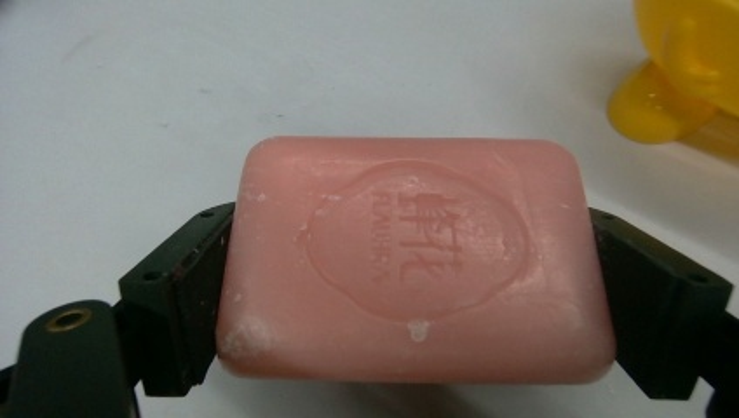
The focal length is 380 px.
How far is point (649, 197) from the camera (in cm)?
13.6
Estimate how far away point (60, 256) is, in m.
0.130
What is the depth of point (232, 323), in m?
0.070
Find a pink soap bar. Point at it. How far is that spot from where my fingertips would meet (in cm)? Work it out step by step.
Where the fingertips would meet: at (398, 237), depth ~ 11.2 cm
Pink soap bar: at (413, 269), depth ~ 7.2 cm
Forward = object depth - fingertip depth = 7.2 - 11.2 = -4.0 cm
Right of the fingertips ~ 0.0 cm
Down from the fingertips ~ 0.3 cm
Total distance = sqrt(forward**2 + right**2 + down**2) = sqrt((-4.0)**2 + 0.0**2 + 0.3**2) = 4.0 cm
